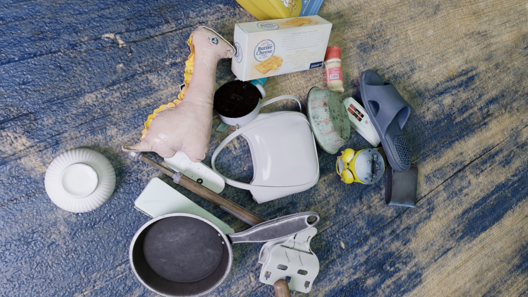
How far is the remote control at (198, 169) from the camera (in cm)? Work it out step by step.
Edge pixels: (164, 158), (222, 190)
Actual size parallel to the image plane ~ 13.4 cm
Size in pixels = sqrt((222 - 164)**2 + (190 - 158)**2) = 66 px
Focal length ~ 380 px
Depth = focal length * actual size / size in pixels = 380 * 13.4 / 66 = 77.2 cm
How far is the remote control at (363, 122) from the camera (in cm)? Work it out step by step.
Edge pixels: (348, 97), (374, 147)
Actual size parallel to the image plane ~ 13.7 cm
Size in pixels = sqrt((374 - 348)**2 + (147 - 97)**2) = 56 px
Depth = focal length * actual size / size in pixels = 380 * 13.7 / 56 = 93.0 cm
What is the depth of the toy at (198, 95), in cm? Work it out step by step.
Edge pixels: (230, 42), (160, 156)
Actual size parallel to the image plane ~ 25.1 cm
Size in pixels = sqrt((230 - 160)**2 + (156 - 42)**2) = 134 px
Depth = focal length * actual size / size in pixels = 380 * 25.1 / 134 = 71.2 cm
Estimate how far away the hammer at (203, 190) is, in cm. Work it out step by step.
Edge pixels: (132, 152), (259, 223)
Actual size parallel to the image plane ~ 28.0 cm
Size in pixels = sqrt((259 - 132)**2 + (223 - 152)**2) = 145 px
Depth = focal length * actual size / size in pixels = 380 * 28.0 / 145 = 73.4 cm
